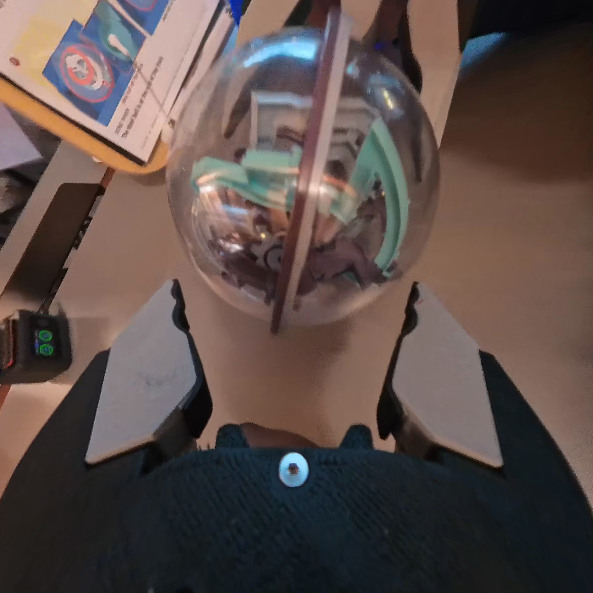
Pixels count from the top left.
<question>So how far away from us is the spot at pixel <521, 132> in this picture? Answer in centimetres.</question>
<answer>approx. 23.6 cm</answer>
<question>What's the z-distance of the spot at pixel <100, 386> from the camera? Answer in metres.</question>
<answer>approx. 0.071 m</answer>
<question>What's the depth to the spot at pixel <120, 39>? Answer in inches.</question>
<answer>approx. 10.7 in</answer>
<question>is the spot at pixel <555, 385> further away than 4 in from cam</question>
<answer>yes</answer>
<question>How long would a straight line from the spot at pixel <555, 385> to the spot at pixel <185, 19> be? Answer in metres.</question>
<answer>approx. 0.540 m</answer>
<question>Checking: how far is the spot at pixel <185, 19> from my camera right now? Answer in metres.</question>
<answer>approx. 0.312 m</answer>
